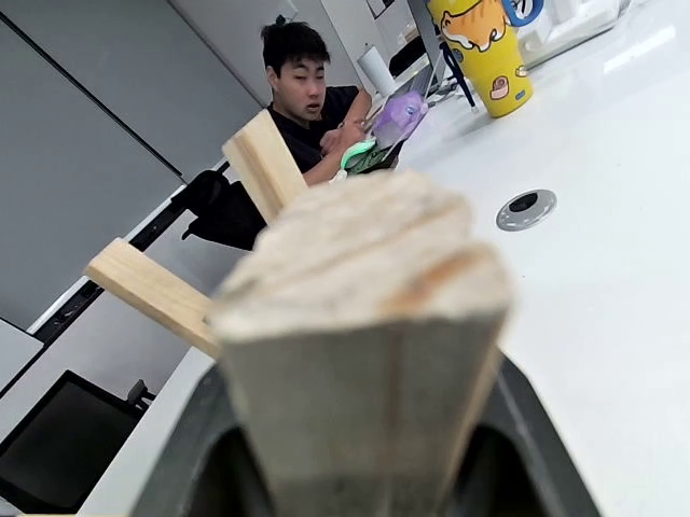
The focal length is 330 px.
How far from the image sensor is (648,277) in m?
0.22

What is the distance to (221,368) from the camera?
0.06 meters

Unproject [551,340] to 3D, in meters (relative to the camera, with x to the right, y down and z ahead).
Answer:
(0.141, 0.047, 0.231)

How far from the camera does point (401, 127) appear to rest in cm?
76.3

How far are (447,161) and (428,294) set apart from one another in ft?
1.82

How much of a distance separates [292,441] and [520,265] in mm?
293

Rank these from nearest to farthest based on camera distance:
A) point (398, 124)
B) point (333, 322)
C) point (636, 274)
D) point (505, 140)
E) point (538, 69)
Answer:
point (333, 322) → point (636, 274) → point (505, 140) → point (538, 69) → point (398, 124)

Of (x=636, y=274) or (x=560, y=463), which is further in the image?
(x=636, y=274)

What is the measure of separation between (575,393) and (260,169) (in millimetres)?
228

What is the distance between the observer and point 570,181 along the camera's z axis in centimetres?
32.4

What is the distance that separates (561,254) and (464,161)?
0.28 m

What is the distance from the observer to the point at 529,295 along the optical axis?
0.879 ft

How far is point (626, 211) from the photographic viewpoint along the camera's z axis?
0.26 meters

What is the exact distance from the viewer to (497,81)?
1.607 ft

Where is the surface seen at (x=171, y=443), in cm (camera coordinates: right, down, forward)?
(-2.9, 2.7, 5.3)

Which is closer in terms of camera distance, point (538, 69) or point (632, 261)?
point (632, 261)

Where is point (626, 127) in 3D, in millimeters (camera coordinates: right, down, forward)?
(272, -145, 321)

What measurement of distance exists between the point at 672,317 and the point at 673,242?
61 mm

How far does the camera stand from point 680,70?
322 millimetres

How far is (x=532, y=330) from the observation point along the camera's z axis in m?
0.25

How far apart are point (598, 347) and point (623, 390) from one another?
31 millimetres

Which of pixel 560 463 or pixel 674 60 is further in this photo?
pixel 674 60

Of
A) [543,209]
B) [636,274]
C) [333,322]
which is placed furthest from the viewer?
[543,209]
